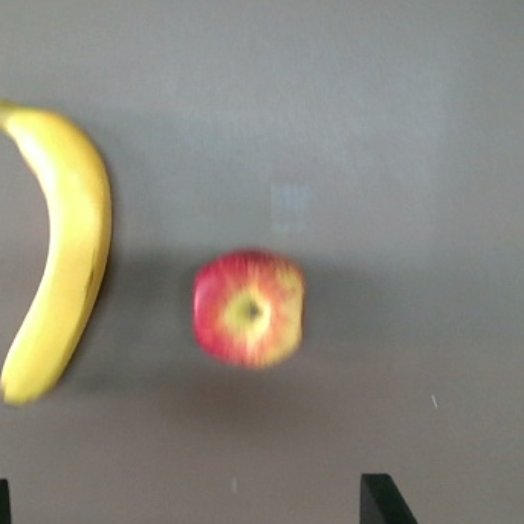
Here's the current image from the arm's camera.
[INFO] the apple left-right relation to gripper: right
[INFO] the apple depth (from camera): 0.33 m
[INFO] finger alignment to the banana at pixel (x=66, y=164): 0.08 m to the left; 0.11 m up
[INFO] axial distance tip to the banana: 0.19 m
